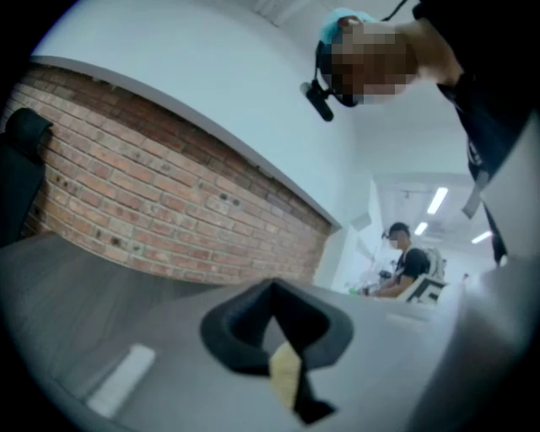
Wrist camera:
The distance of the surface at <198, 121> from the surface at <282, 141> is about 0.396 meters.
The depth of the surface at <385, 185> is 2.276 meters.
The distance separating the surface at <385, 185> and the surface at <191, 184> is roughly 3.475 meters.
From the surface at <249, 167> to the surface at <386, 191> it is 3.432 meters.
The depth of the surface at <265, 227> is 0.740 meters.
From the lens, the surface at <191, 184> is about 0.481 meters away.
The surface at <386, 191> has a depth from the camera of 2.444 meters.
